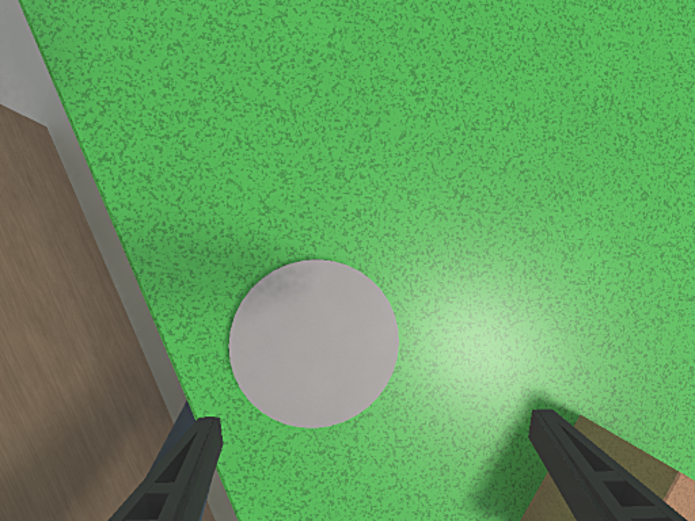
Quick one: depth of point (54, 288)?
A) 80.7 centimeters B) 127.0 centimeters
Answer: A
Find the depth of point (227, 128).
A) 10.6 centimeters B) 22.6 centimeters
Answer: B
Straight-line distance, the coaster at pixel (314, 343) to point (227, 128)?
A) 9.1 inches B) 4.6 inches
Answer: B
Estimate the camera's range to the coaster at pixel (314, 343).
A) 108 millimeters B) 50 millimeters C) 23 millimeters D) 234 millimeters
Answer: D
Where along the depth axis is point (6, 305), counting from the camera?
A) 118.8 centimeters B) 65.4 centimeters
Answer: B
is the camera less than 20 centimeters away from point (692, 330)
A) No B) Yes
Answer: A
